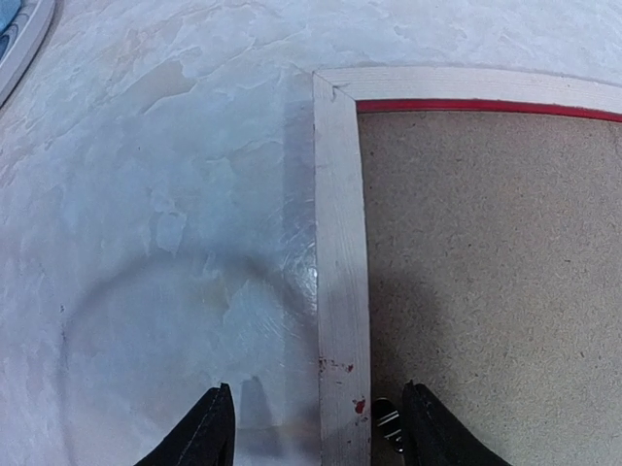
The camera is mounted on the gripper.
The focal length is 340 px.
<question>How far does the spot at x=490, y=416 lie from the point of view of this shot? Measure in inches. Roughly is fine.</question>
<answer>It's 4 inches away.</answer>
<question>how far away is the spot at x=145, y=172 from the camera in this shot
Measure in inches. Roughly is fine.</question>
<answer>Looks like 5 inches.</answer>
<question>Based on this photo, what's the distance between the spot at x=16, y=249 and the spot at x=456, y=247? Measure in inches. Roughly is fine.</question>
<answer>It comes to 9 inches.</answer>
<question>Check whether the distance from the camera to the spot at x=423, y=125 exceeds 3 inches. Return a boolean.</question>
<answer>True</answer>
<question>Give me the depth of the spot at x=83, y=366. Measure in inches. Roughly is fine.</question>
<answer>5 inches from the camera.</answer>
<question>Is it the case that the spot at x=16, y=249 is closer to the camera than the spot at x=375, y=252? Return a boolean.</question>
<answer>False</answer>
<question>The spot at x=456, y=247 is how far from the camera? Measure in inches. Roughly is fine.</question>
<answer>It's 4 inches away.</answer>
